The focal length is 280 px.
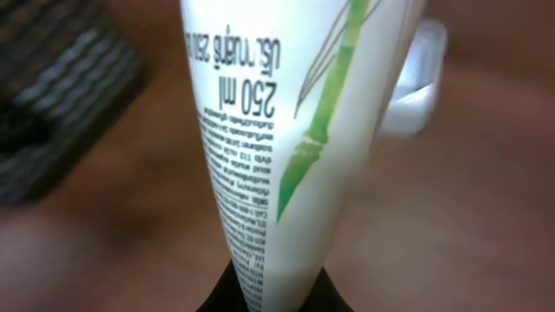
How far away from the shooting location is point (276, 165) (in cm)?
6.1

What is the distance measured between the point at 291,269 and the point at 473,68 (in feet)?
1.56

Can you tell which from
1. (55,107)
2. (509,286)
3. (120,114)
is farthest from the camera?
(120,114)

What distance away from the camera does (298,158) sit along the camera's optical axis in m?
0.06

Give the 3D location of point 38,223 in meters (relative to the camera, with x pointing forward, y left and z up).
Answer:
(0.471, 0.400, -0.116)

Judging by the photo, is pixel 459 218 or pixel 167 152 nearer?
pixel 459 218

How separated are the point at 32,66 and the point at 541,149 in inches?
26.17

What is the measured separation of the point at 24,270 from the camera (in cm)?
43.9

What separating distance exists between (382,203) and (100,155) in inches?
18.78

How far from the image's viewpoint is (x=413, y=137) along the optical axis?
15.35 inches

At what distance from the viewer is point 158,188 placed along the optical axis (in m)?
0.45

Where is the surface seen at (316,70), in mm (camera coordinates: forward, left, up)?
(56, -8, 17)

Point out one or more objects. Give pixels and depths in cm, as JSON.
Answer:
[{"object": "scanner", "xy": [419, 87], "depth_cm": 34.4}, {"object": "tube", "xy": [259, 130], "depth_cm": 5.9}]

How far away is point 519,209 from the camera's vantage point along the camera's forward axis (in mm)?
327

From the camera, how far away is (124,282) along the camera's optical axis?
0.40 metres

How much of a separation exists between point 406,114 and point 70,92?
487 millimetres

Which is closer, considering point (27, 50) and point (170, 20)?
point (27, 50)

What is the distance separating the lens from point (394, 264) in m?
0.33
